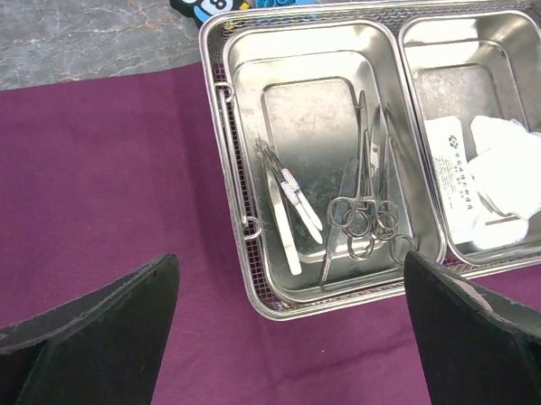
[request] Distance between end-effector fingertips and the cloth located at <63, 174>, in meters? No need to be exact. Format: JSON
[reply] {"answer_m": 0.28}
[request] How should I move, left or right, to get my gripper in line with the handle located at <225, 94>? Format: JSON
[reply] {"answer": "left"}
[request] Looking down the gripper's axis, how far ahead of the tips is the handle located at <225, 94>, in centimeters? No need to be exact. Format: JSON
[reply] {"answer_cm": 19}
